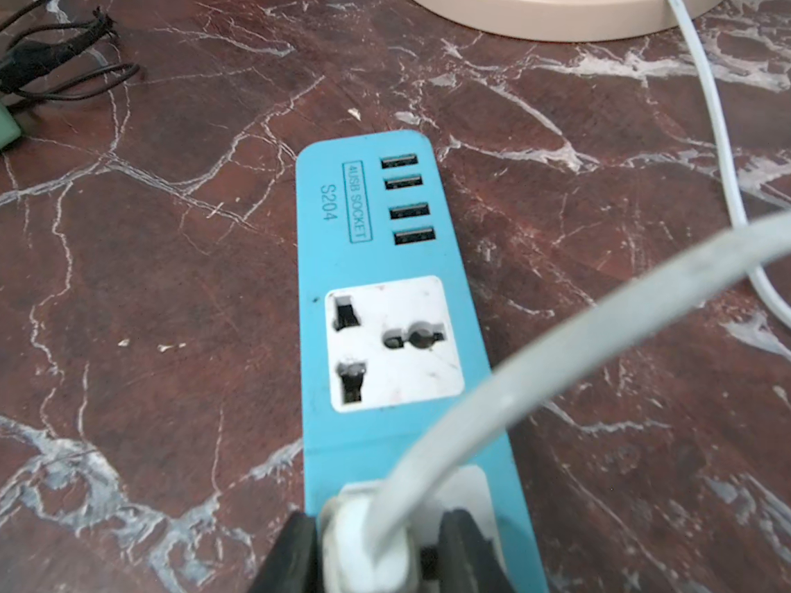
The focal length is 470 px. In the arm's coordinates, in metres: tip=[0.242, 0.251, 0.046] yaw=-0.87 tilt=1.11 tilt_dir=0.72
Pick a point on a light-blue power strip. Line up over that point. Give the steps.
Light-blue power strip: pixel (391, 261)
Spot straight below the gripper: (379, 533)
Error right in the picture ≈ 0.003 m
Error up in the picture ≈ 0.069 m
Picture right, in the arm's axes = (cos(yaw), sin(yaw)) = (cos(-0.87), sin(-0.87)) = (0.645, -0.764)
Picture up, in the arm's axes = (-sin(yaw), cos(yaw)) = (0.764, 0.645)
Move = error right × picture right + error up × picture up = 0.003 × (0.645, -0.764) + 0.069 × (0.764, 0.645) = (0.055, 0.042) m
Target = tip + move = (0.242, 0.251) + (0.055, 0.042) = (0.297, 0.293) m
Distance to move = √(0.055² + 0.042²) = 0.069 m
Lined up to begin with (within 0.02 m)? 0.069 ≥ 0.02, so no
